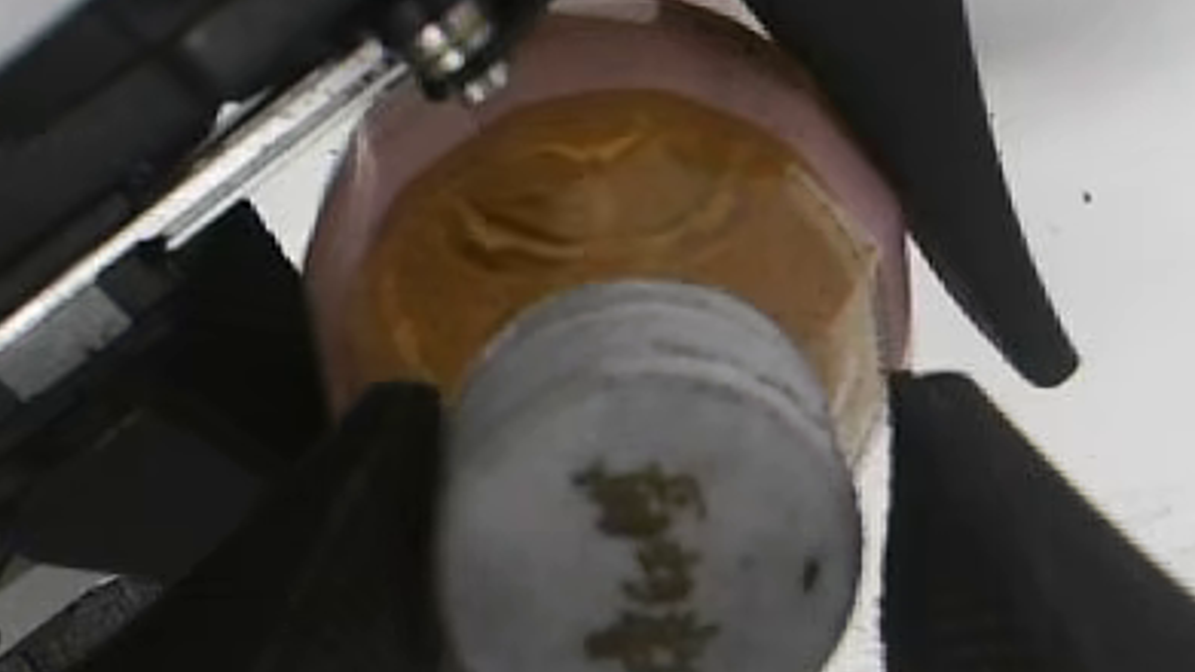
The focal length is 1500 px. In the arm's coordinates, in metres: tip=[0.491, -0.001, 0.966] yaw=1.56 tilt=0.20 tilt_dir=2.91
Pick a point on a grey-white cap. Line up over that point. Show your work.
Grey-white cap: at (655, 557)
Where the gripper would land: (676, 494)
Offset right in the image ≈ -0.003 m
Offset up in the image ≈ 0.006 m (measured in the arm's xy plane; from this camera angle, the point appears below the landing spot)
Image right, in the arm's axes = (cos(yaw), sin(yaw)) = (cos(1.56), sin(1.56)) = (0.011, 1.000)
Image up, in the arm's axes = (-sin(yaw), cos(yaw)) = (-1.000, 0.011)
Move = offset right × image right + offset up × image up = -0.003 × (0.011, 1.000) + 0.006 × (-1.000, 0.011) = (-0.006, -0.003) m
Target = tip + move = (0.491, -0.001) + (-0.006, -0.003) = (0.485, -0.004) m
Distance to move = √((-0.006)² + (-0.003)²) = 0.007 m
Lined up before moving (within 0.02 m)? 0.007 < 0.02, so yes
